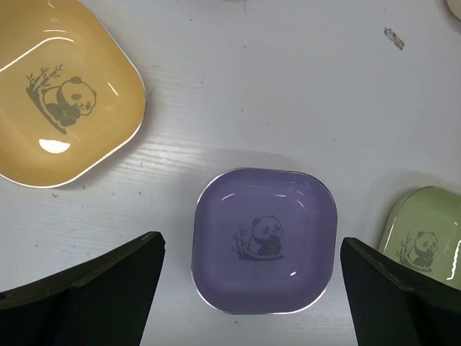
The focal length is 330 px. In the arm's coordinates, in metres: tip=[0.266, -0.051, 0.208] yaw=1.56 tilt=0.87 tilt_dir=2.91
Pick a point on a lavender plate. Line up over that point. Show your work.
Lavender plate: pixel (264, 240)
Going straight down, the gripper lands at: (210, 212)
Error right in the picture ≈ 0.057 m
Error up in the picture ≈ -0.029 m
Picture right, in the arm's axes = (cos(yaw), sin(yaw)) = (cos(1.56), sin(1.56)) = (0.011, 1.000)
Picture up, in the arm's axes = (-sin(yaw), cos(yaw)) = (-1.000, 0.011)
Move = error right × picture right + error up × picture up = 0.057 × (0.011, 1.000) + (-0.029) × (-1.000, 0.011) = (0.030, 0.057) m
Goal = tip + move = (0.266, -0.051) + (0.030, 0.057) = (0.296, 0.006) m
Length of the move = √(0.030² + 0.057²) = 0.064 m
Already lined up (within 0.02 m)? 0.064 ≥ 0.02, so no
